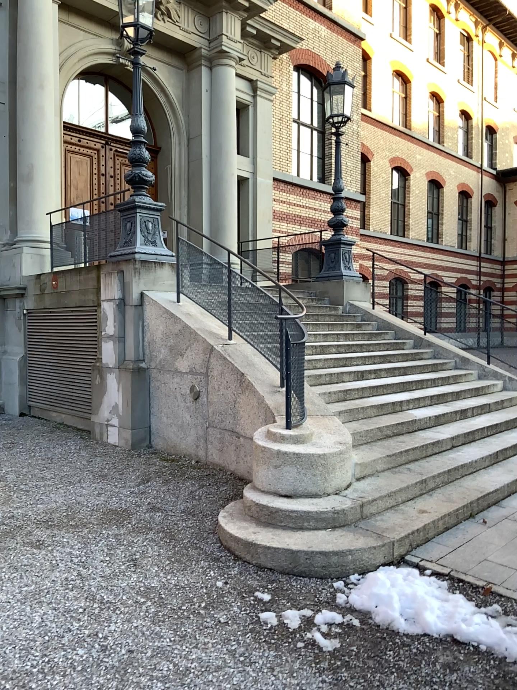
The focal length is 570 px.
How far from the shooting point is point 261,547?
3.70m

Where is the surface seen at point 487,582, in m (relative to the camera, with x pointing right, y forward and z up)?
(1.42, 3.51, -1.51)

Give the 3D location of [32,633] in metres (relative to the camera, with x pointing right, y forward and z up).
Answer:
(-1.14, 2.88, -1.50)

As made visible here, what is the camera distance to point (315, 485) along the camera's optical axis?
4.23m

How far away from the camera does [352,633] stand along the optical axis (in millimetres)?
2973

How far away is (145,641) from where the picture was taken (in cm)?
283

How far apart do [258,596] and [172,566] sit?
644 millimetres

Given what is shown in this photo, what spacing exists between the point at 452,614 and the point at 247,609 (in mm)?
1131

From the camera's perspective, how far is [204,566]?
3.67m

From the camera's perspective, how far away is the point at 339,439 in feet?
14.7

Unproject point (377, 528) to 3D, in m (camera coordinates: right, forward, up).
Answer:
(0.84, 4.00, -1.34)

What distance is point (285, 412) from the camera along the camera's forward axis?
4.66 m

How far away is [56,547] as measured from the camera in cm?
385

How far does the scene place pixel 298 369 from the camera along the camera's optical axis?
475 cm
